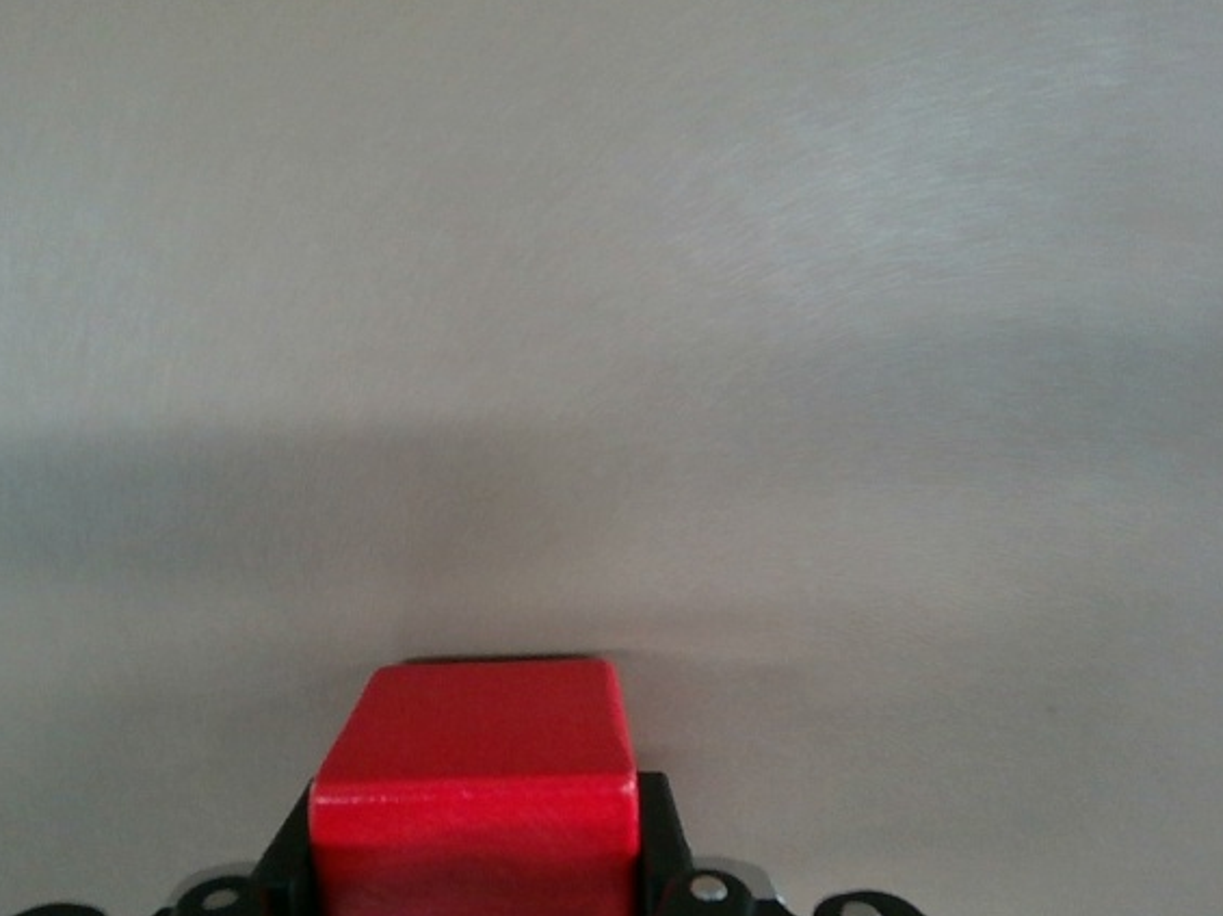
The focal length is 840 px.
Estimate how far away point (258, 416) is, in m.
0.16
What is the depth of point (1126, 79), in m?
0.15
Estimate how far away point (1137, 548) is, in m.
0.17
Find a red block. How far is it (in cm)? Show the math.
Pixel: (477, 782)
Opposite edges: (312, 833), (637, 833)
Size in pixels = 637 - 312 = 325 px
True size ≈ 4.6 cm
Distance = focal length · true size / size in pixels = 840 · 4.6 / 325 = 11.9 cm
